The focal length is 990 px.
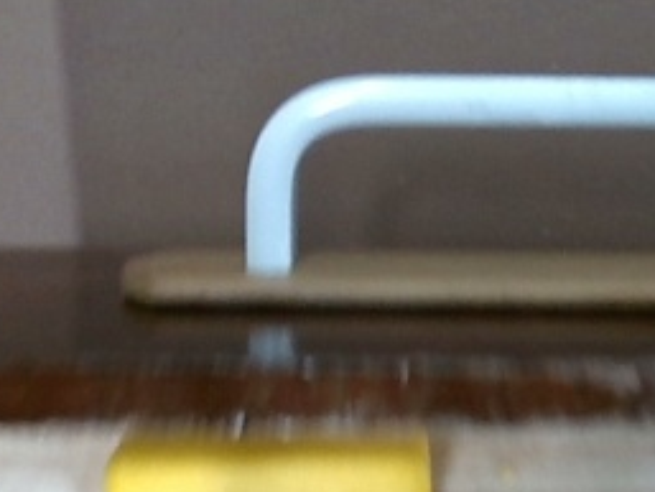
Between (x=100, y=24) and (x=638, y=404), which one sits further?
(x=100, y=24)

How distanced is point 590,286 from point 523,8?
138mm

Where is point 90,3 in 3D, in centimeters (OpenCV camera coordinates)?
(-6.5, -6.6, 27.5)

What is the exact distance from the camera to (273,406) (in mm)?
124

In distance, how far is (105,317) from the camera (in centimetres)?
14.8

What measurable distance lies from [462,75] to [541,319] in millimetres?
142

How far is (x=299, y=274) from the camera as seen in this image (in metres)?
0.157

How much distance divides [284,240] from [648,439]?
9.4 centimetres

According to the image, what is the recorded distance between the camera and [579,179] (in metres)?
0.279

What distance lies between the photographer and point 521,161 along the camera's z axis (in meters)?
0.278

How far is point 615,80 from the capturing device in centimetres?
25.8

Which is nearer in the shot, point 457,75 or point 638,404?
point 638,404

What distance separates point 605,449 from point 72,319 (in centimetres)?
11.3

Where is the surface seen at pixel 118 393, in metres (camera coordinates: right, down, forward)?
(-0.026, 0.019, 0.125)

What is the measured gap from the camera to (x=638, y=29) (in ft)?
0.874

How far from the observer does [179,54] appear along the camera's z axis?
0.909ft

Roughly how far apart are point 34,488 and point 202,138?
4.49 inches

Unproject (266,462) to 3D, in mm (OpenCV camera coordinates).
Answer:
(-9, 33, 148)

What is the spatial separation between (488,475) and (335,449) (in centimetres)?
6.6

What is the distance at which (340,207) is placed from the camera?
283 mm
